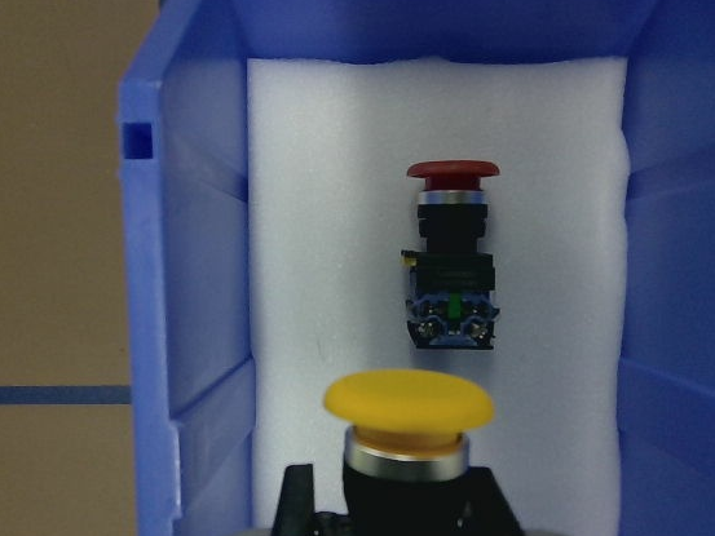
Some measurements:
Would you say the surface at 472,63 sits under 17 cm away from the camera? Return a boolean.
false
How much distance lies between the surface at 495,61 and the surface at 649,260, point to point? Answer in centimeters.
11.1 cm
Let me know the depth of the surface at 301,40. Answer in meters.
0.268 m
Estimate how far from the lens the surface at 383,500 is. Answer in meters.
0.125 m
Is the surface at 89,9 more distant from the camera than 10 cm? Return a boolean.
true
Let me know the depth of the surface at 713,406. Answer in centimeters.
20.4 cm
